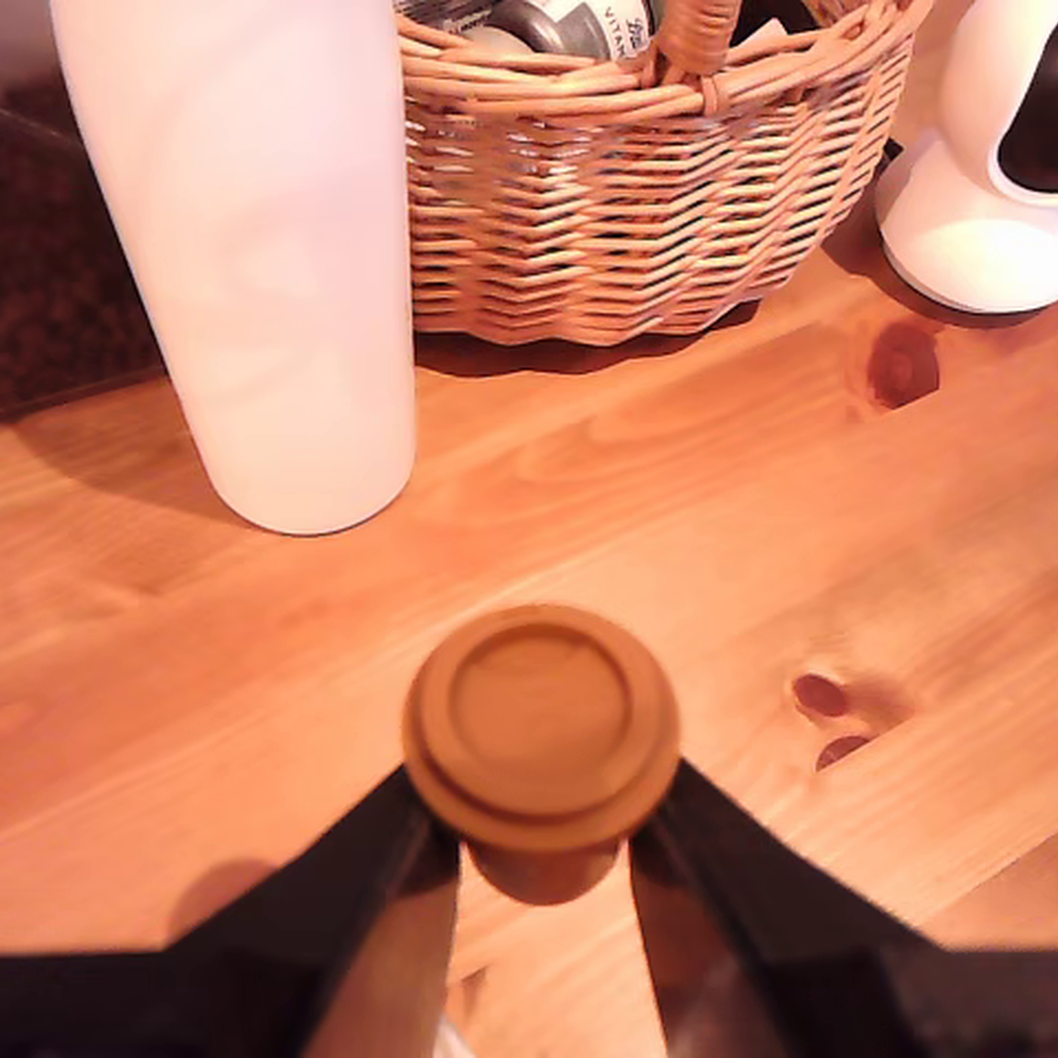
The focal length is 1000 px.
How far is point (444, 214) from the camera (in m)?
0.281
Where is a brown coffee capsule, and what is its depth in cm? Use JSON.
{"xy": [543, 710], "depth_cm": 9.6}
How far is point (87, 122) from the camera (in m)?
0.188
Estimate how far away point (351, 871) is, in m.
0.093
